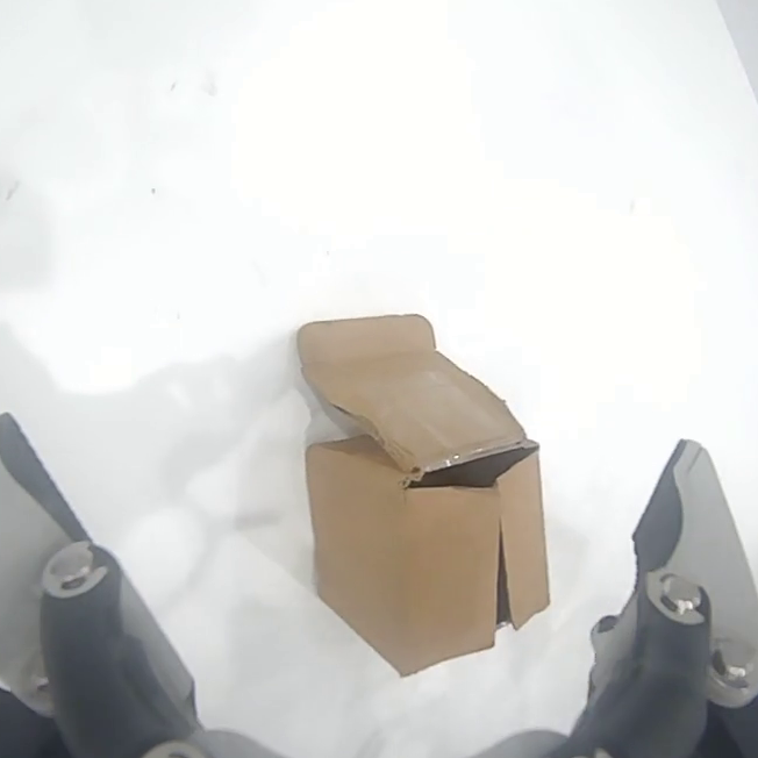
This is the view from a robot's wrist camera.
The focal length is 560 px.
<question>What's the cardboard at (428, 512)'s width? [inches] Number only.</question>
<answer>4.1</answer>
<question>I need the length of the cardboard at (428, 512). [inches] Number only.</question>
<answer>6.4</answer>
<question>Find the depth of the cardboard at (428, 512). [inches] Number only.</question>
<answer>8.5</answer>
